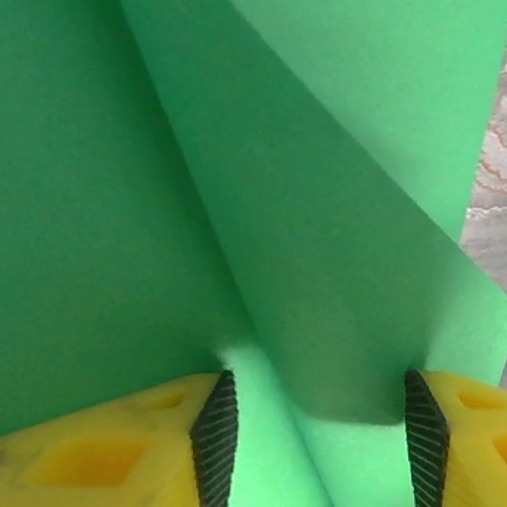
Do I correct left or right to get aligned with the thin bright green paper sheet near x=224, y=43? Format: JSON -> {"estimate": "left"}
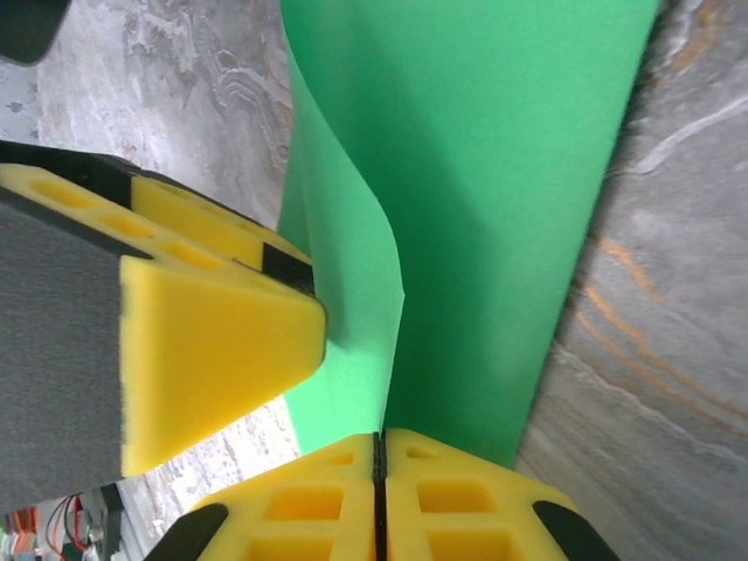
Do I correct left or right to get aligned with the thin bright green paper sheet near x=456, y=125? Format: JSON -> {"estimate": "right"}
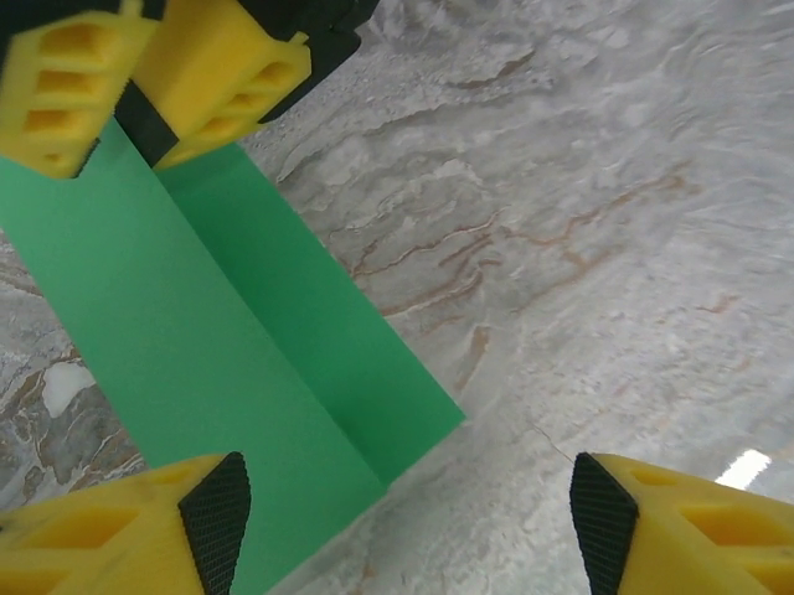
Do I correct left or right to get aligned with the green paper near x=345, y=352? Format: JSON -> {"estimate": "left"}
